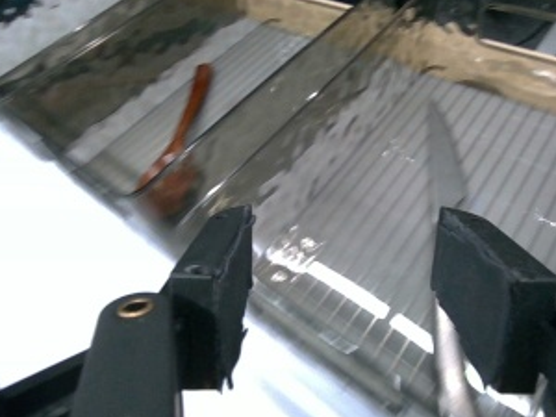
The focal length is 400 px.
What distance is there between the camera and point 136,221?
234mm

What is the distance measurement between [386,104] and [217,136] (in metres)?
0.141

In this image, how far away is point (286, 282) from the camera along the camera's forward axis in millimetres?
245

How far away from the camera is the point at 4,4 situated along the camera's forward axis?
15.93 inches

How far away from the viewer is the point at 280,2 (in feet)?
1.290

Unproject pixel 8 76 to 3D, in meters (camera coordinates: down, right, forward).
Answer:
(-0.095, -0.193, 0.299)

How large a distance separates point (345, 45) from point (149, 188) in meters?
0.172

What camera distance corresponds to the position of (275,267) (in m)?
0.252

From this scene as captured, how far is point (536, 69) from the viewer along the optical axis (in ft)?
0.900

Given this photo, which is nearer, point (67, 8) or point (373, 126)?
point (373, 126)

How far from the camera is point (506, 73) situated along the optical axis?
0.947 ft

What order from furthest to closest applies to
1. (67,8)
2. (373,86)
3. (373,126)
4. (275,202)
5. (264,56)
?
(67,8)
(264,56)
(373,126)
(373,86)
(275,202)

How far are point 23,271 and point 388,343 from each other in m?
0.248

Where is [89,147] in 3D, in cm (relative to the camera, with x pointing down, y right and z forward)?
(-5.0, -15.4, 34.0)

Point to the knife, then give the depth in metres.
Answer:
(447, 165), 0.268 metres

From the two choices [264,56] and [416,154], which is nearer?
[416,154]

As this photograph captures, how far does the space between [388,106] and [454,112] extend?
5.0 centimetres

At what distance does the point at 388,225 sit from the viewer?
0.252 metres
